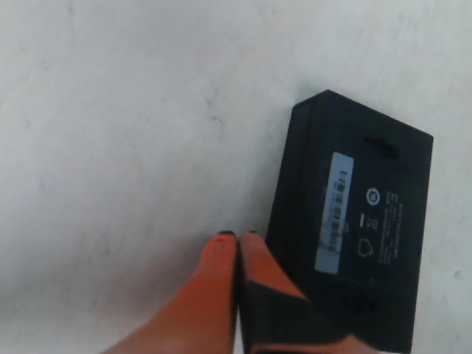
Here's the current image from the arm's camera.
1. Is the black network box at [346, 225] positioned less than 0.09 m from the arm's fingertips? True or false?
true
